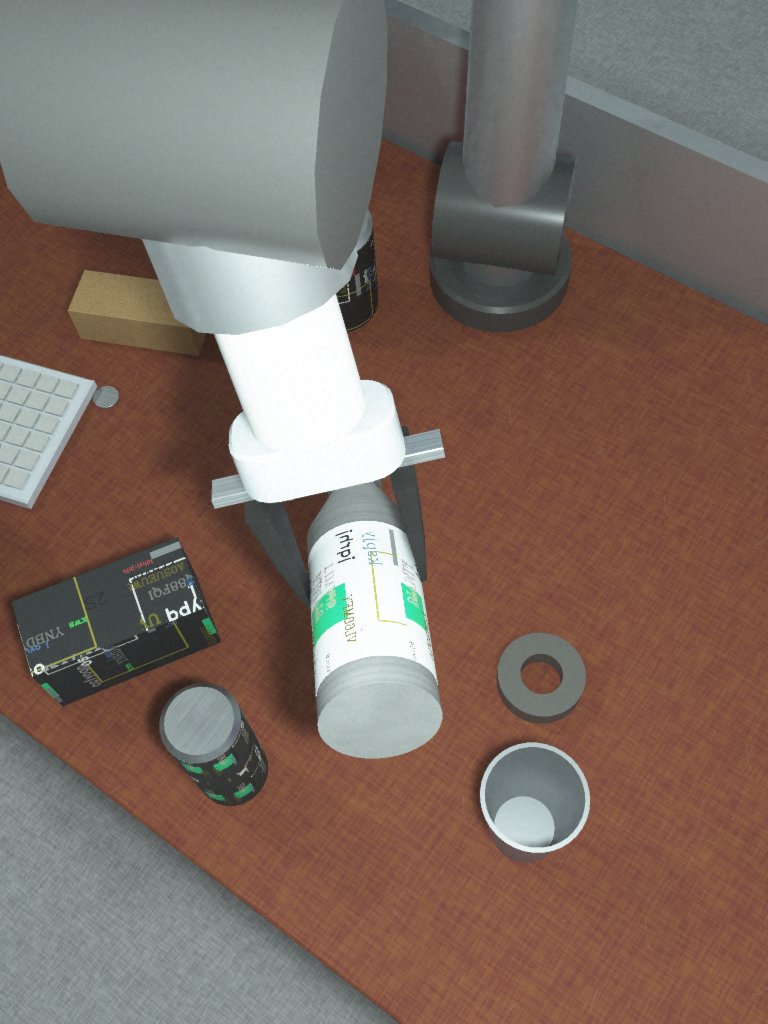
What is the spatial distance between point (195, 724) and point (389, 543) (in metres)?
0.239

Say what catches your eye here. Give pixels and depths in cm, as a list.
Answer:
- bottle [369,628]: 48.7 cm

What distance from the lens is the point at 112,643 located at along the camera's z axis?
79.0 centimetres

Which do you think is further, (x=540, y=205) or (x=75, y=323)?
(x=75, y=323)

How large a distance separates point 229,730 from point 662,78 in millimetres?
2122

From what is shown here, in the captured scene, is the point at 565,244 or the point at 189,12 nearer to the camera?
the point at 189,12

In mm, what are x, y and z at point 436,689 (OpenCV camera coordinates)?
(23, 79, 484)

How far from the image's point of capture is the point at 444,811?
796 mm

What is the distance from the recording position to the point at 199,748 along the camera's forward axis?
2.261 feet

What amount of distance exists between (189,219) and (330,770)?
21.36 inches

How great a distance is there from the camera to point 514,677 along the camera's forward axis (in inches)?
32.31

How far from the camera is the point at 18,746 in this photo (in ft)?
5.756

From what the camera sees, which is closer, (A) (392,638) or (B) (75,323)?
(A) (392,638)

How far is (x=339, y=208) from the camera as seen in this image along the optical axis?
0.369 m

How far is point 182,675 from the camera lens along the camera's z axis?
2.800ft

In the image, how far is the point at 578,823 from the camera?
2.275ft

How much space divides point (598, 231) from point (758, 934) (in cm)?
62.6

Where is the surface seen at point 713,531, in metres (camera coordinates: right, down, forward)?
(0.269, 0.016, 0.890)
